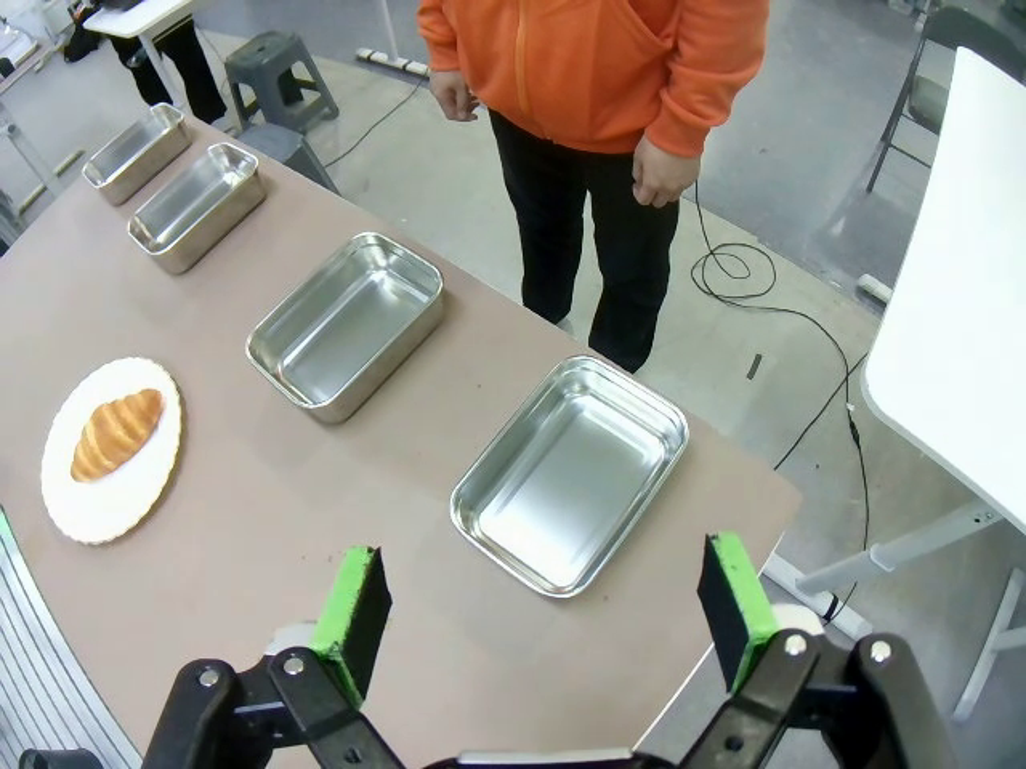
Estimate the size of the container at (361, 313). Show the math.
True span ≈ 19.2 cm
Edges: (282, 392), (418, 256)
Apparent span = √((418 − 282)² + (392 − 256)²) = 192 px
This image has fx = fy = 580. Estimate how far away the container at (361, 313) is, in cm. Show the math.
Depth = focal length × true span ÷ apparent span = 580 × 19.2 ÷ 192 = 58.0 cm
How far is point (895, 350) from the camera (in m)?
0.535
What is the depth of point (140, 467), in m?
0.522
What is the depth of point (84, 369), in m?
0.597
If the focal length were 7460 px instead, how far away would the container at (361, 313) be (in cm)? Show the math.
Depth = focal length × true span ÷ apparent span = 7460 × 19.2 ÷ 192 = 746.0 cm
